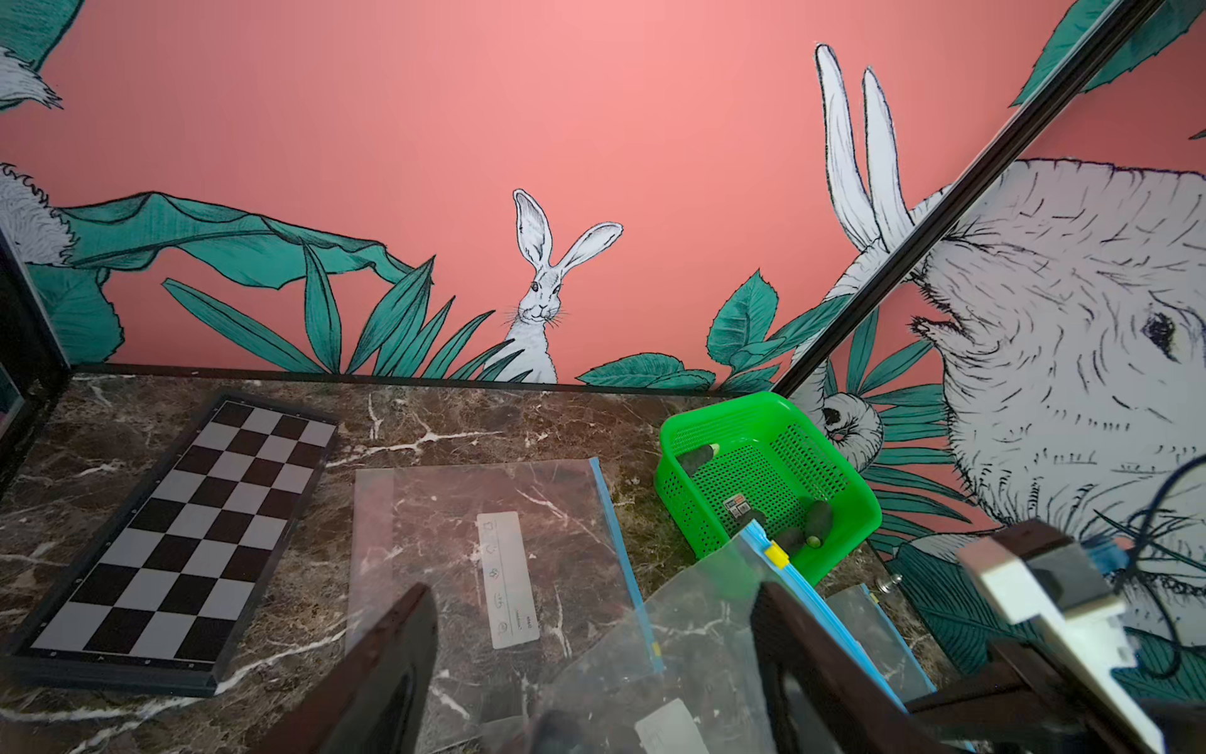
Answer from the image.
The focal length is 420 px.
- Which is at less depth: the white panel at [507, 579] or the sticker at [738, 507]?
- Looks like the white panel.
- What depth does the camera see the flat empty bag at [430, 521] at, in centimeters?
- That's 49.3 cm.
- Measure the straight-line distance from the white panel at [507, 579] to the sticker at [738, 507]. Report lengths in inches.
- That's roughly 15.9 in.
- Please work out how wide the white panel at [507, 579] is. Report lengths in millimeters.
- It's about 50 mm across.
